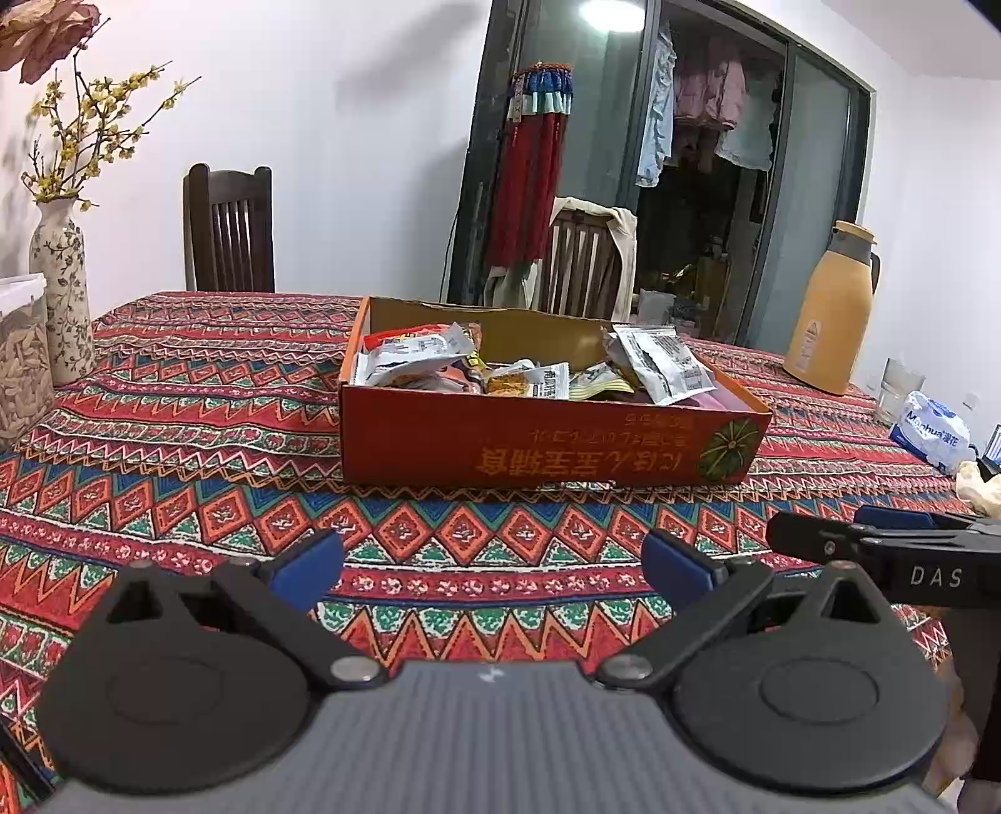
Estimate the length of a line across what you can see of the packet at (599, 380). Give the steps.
True size ≈ 4.5 cm
Endpoints: (570, 384), (623, 377)
Apparent size = √((623 - 570)² + (384 - 377)²) = 53 px
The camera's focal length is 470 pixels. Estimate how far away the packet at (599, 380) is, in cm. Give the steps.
Depth = focal length × true size / apparent size = 470 × 4.5 / 53 = 39.9 cm
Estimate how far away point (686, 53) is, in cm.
216.3
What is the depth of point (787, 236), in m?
2.142
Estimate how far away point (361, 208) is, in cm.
176.2
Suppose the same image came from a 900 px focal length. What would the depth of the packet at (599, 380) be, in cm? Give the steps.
Depth = focal length × true size / apparent size = 900 × 4.5 / 53 = 76.4 cm
